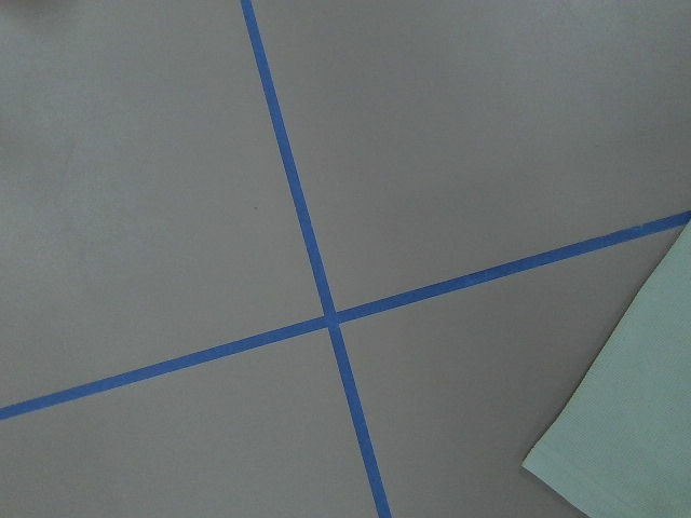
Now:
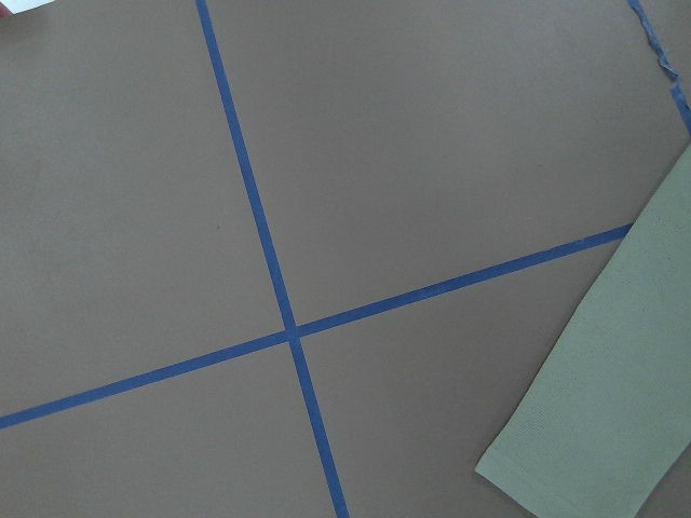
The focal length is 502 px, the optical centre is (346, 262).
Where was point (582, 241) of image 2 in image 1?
[641, 227]
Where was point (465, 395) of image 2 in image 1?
[513, 387]
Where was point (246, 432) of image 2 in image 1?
[284, 419]
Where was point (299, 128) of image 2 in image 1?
[341, 105]
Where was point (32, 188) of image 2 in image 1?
[66, 165]
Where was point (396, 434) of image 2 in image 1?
[440, 426]
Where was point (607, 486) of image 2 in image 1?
[662, 486]
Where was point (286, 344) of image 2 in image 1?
[325, 330]
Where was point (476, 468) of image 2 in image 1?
[524, 464]
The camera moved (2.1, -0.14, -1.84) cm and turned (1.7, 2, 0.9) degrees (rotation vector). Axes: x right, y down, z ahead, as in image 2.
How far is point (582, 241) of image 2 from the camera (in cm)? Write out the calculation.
Match in image 1: (641, 227)
Lens distortion: small
Corrected for the turn = (641, 227) rotated by (-1.7, -2, -0.9) degrees = (617, 238)
Shift in x = 617 − 582 = 35 px
Pixels from centre = 617 − 346 = 271 px
Depth = (focal length × move right − pixels from centre × move ahead) / shift = (502 × 2.1 − 271 × (-1.84)) / 35 = (1054.2 − (-498.64)) / 35 = 1552.84 / 35 = 44.4 cm
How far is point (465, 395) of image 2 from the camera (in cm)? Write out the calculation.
Match in image 1: (513, 387)
Lens distortion: small
Corrected for the turn = (513, 387) rotated by (-1.7, -2, -0.9) degrees = (497, 399)
Shift in x = 497 − 465 = 32 px
Pixels from centre = 497 − 346 = 151 px
Depth = (focal length × move right − pixels from centre × move ahead) / shift = (502 × 2.1 − 151 × (-1.84)) / 32 = (1054.2 − (-277.84)) / 32 = 1332.04 / 32 = 41.6 cm
